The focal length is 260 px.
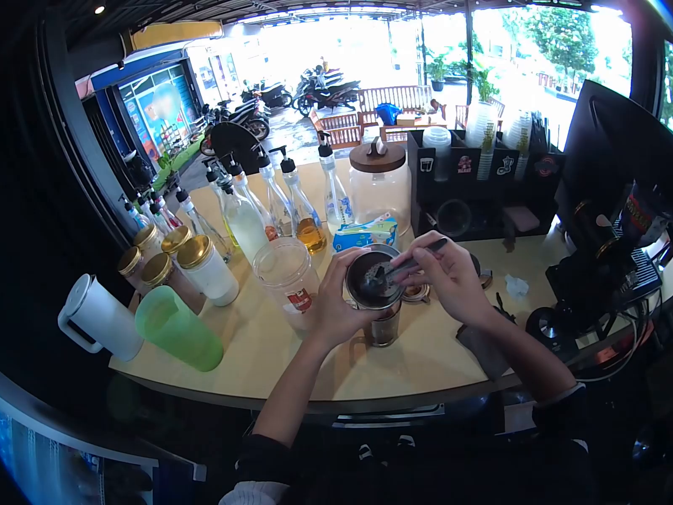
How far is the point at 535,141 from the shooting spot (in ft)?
1.417

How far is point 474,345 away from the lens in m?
0.407

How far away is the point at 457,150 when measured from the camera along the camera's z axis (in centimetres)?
46.5

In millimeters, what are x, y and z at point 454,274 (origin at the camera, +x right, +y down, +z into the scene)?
(125, 23, 254)

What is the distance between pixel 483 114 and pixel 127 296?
109.2cm

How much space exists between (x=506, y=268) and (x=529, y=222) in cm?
14.8

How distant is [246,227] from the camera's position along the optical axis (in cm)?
54.2

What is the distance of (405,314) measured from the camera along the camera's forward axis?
487 mm

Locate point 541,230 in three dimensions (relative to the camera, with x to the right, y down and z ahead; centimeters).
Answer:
(55.4, -6.5, 53.9)

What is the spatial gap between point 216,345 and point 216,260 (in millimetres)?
184

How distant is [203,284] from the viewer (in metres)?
0.527

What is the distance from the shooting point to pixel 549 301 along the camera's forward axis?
1.412ft

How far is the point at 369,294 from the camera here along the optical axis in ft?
1.157

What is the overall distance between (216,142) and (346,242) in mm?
1064

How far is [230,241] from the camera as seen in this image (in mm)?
718

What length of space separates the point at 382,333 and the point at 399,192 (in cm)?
41.3

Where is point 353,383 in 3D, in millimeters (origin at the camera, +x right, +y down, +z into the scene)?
(29, 235, 421)

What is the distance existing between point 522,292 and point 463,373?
0.778 feet
